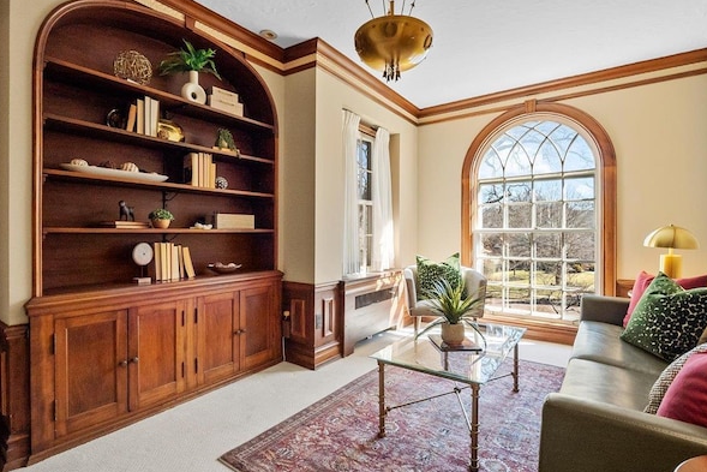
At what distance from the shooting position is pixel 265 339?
10.8 feet

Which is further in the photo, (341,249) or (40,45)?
(341,249)

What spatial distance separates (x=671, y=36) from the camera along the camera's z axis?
3.18 meters

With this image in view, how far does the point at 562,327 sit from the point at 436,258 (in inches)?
62.4

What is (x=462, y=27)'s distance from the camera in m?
2.96

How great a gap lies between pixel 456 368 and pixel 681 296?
1.48 meters

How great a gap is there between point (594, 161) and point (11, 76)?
484 centimetres

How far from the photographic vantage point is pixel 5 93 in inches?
78.2

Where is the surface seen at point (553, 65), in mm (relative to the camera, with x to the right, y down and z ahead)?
(1949, -1660, 3702)

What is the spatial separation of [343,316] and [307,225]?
950mm

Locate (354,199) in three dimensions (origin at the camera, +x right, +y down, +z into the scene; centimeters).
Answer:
(1, -37, 390)

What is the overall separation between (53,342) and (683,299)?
3620 millimetres

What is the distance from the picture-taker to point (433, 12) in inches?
109

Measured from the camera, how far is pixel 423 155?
5057 mm

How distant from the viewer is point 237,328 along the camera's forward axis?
9.94ft

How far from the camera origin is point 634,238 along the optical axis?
3804mm

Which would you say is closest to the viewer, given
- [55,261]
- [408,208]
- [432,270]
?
[55,261]

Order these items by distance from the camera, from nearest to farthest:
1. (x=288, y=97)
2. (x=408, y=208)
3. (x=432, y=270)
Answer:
(x=288, y=97)
(x=432, y=270)
(x=408, y=208)

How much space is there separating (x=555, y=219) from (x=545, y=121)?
43.5 inches

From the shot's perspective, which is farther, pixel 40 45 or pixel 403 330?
pixel 403 330

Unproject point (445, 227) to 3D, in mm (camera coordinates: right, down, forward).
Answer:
(1183, -109, 4858)

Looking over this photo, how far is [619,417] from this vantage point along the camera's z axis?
125cm

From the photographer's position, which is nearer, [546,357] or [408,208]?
[546,357]
